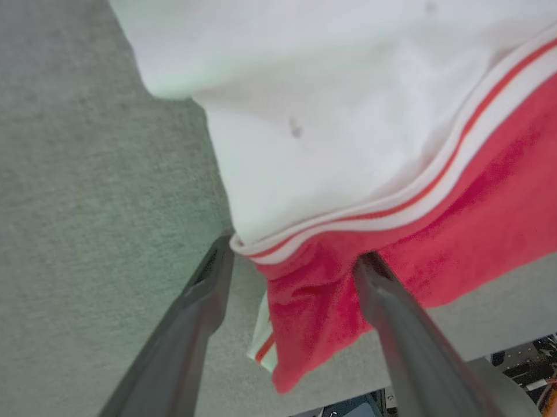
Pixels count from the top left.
- For this image, determine the depth of the spot at (259, 194). Measure in mm. Roughly is fine.
= 88
- Which is more close to camera, the spot at (250, 123) or the spot at (401, 258)?
= spot at (250, 123)
- What is the distance between the camera and the spot at (204, 159)? Measure in mm. Roughly is fine.
= 84
- Distance of the spot at (484, 125) from the lens? Measure in mm. Roughly is fine.
= 83
- Guess how far the spot at (434, 139) is from the lens. Measure in mm. Roughly is fine.
= 84
- What distance separates the spot at (62, 76) from the camera? Measure in mm. Roughly is fine.
= 76
